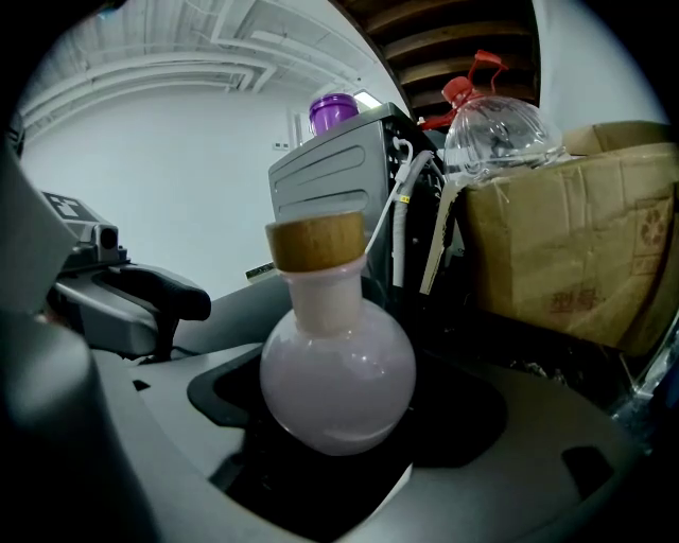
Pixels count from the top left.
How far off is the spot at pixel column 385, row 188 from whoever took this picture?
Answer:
285 millimeters.
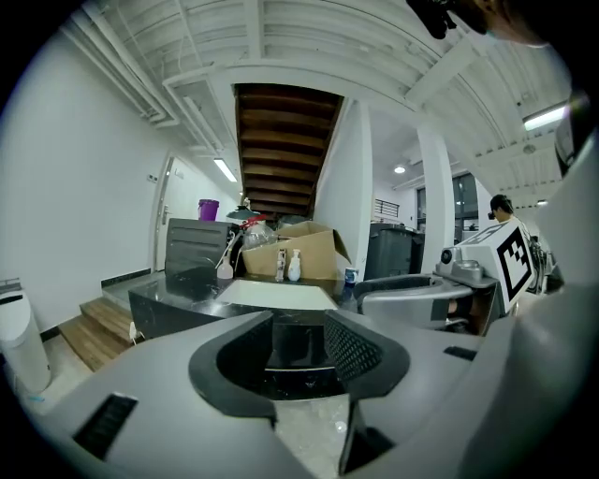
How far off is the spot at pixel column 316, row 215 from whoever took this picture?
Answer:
2599 millimeters.
